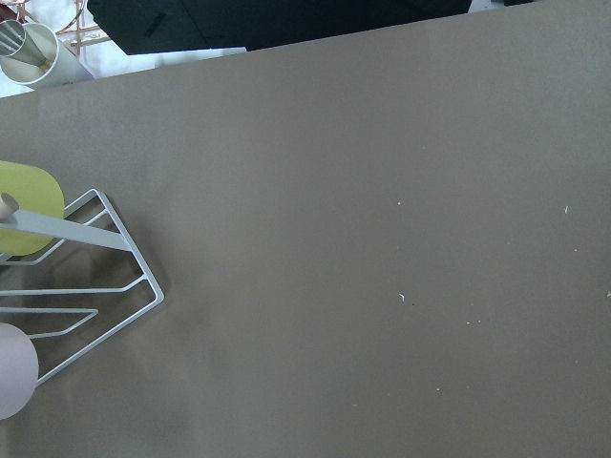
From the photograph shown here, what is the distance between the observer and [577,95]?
16.21 inches

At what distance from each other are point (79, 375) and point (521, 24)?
1.792ft

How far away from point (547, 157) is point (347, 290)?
0.221 m

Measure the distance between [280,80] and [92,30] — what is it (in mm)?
311

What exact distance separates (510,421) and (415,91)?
0.311m

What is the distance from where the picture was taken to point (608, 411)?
0.371 meters

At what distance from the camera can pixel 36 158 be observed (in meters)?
0.468

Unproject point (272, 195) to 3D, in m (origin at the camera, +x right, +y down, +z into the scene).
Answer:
(-0.033, -0.035, 0.432)

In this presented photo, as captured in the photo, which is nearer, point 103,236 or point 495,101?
point 103,236

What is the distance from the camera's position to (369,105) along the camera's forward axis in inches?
17.07

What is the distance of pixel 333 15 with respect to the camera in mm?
467

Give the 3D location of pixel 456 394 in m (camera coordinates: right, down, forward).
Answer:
(0.132, 0.142, 0.387)

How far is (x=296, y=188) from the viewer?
1.412 feet

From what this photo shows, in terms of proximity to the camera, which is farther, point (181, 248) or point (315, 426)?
point (181, 248)

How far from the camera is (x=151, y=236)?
441 mm

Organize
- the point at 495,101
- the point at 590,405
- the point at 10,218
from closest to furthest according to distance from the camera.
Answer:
the point at 10,218, the point at 590,405, the point at 495,101

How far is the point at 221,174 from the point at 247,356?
178mm

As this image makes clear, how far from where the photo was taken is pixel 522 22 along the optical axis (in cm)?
42.8

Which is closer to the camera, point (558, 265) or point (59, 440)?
point (558, 265)

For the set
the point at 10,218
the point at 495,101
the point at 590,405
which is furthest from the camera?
the point at 495,101

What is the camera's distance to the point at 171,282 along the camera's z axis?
0.432 metres

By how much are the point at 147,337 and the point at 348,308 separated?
0.195 m

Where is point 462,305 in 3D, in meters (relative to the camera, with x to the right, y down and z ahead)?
(0.140, 0.067, 0.397)
